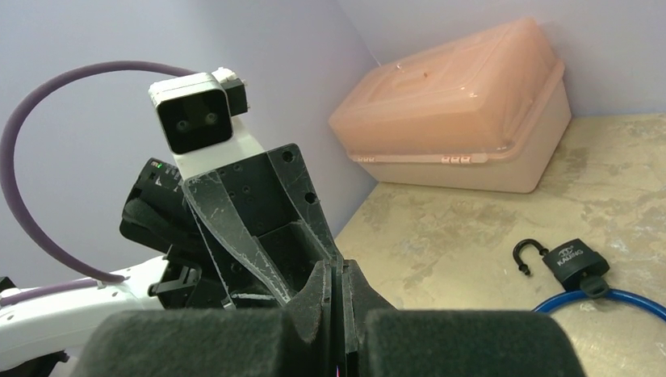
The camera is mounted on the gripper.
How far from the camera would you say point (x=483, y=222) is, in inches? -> 23.0 in
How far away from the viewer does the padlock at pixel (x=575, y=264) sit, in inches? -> 16.2 in
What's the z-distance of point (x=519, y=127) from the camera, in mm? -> 499 mm
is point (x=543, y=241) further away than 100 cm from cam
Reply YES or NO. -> NO
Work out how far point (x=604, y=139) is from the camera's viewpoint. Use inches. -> 21.1 in
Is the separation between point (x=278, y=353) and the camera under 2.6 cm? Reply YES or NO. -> NO
